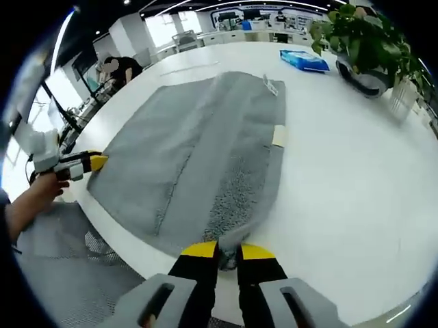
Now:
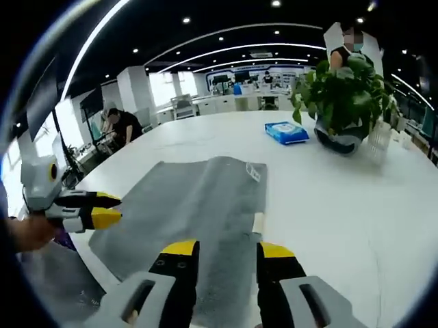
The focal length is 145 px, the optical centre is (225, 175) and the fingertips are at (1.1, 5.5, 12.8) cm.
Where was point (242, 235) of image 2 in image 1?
[261, 147]
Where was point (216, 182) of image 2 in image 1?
[227, 93]
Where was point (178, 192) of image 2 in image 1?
[182, 108]
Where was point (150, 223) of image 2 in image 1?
[150, 142]
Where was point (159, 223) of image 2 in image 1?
[160, 140]
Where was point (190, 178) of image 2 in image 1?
[195, 94]
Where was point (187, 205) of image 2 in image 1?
[192, 118]
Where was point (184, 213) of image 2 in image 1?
[189, 125]
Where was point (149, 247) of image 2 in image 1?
[146, 168]
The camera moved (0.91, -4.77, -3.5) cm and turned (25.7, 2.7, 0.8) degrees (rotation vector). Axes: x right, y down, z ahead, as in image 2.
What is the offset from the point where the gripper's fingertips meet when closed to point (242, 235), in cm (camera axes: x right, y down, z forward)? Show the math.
Match in image 1: (261, 147)
Lens distortion: too large to triangulate
Estimated depth ≈ 20.4 cm
Right of the camera ≈ 2.6 cm
Down from the camera ≈ 9.1 cm
From the fingertips = (right, down, depth) - fingertips = (2.6, 9.1, 20.4) - (1.1, 5.5, 12.8) = (1.5, 3.6, 7.6) cm
Between the fingers? no
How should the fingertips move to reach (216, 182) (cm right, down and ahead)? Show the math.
Match in image 1: (227, 93)
Lens distortion: too large to triangulate
Estimated depth ≈ 30.8 cm
Right of the camera = (x - centre x) × depth / focal length = (216 - 225) × 30.8 / 145 = -1.9 cm
Down from the camera = (y - centre y) × depth / focal length = (182 - 175) × 30.8 / 145 = 1.5 cm
From the fingertips = (right, down, depth) - fingertips = (-1.9, 1.5, 30.8) - (1.1, 5.5, 12.8) = (-3.0, -4.0, 18.0) cm
Between the fingers? no
